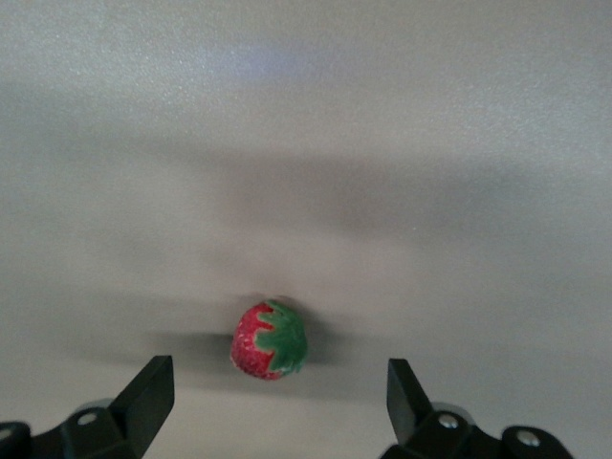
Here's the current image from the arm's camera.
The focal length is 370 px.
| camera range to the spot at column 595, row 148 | 0.145 m |
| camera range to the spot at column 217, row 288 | 0.159 m |
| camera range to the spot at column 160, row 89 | 0.135 m |
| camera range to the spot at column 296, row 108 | 0.138 m |
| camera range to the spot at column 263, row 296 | 0.161 m |
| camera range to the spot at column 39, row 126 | 0.138 m |
